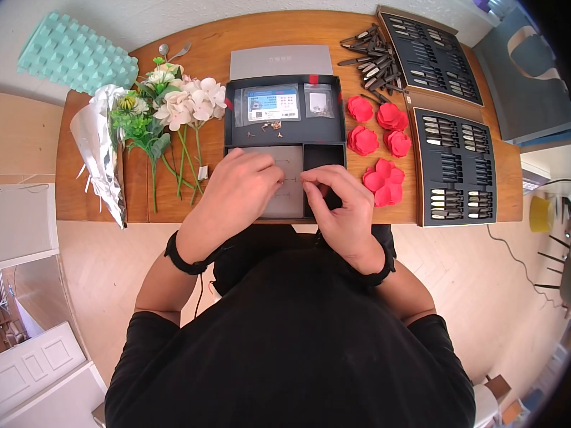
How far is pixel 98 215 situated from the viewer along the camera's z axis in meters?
0.412

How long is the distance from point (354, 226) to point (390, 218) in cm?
15.1

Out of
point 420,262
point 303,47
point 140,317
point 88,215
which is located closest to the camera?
point 140,317

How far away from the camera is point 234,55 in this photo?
0.333m

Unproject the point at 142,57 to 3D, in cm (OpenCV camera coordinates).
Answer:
(-34.8, -40.8, 36.4)

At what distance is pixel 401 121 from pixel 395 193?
0.133 metres

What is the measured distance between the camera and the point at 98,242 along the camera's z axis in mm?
1156

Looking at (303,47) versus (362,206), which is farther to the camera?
(303,47)

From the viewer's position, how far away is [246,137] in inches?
14.75

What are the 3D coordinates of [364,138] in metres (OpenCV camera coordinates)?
(0.138, -0.129, 0.348)

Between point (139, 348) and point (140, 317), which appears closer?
point (139, 348)

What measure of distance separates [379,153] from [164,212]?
436 millimetres

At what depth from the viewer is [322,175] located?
0.887ft

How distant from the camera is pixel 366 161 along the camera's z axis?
36.8 centimetres

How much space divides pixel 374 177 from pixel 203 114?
0.301 meters

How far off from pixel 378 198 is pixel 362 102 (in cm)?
17.4

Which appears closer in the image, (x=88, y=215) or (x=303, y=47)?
(x=303, y=47)

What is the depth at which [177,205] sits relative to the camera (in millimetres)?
398

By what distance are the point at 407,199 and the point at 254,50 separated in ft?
1.296

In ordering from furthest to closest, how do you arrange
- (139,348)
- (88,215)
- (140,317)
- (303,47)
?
(88,215) > (303,47) > (140,317) > (139,348)

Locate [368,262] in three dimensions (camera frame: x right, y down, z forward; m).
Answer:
(0.124, 0.071, 0.307)

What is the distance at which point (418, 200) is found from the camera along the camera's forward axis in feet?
1.170

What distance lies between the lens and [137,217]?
0.407 m
